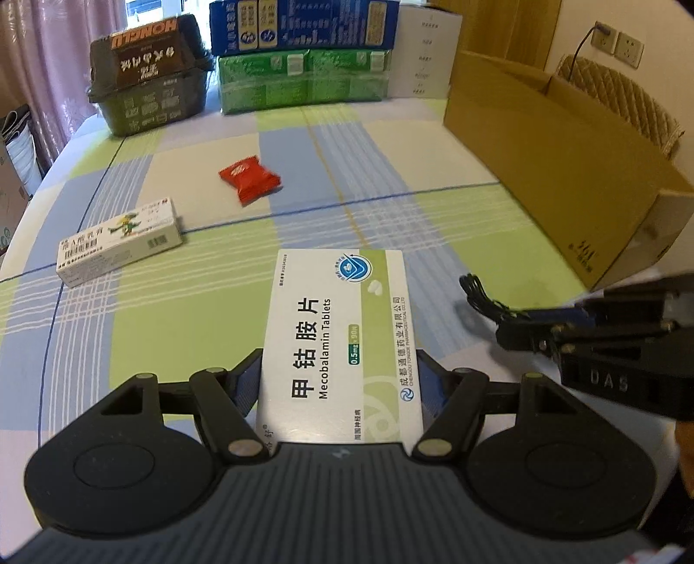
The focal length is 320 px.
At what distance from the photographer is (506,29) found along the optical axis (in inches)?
23.47

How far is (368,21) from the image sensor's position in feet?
1.227

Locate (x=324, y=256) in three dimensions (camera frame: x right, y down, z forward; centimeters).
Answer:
(-0.9, -1.1, 17.2)

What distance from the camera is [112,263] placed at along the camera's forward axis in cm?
23.2

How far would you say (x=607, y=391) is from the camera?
0.093 meters

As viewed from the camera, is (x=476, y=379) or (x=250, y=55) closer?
(x=476, y=379)

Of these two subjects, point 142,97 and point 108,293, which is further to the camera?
point 142,97

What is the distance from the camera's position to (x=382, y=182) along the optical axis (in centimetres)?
33.5

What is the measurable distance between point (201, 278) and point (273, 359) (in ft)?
0.445

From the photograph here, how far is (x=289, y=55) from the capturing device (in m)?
0.385

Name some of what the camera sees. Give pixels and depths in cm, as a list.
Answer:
- cloth [194, 320]: 21.5 cm
- tablet box [340, 343]: 14.2 cm

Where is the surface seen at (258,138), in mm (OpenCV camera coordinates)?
(-106, -179, 385)

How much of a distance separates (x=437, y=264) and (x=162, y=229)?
0.234 meters

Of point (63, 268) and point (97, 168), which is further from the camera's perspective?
point (97, 168)

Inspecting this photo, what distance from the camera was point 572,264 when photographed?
0.881ft

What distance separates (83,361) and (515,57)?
3.648ft

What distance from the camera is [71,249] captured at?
21.6cm

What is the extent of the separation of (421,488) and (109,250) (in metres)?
0.279
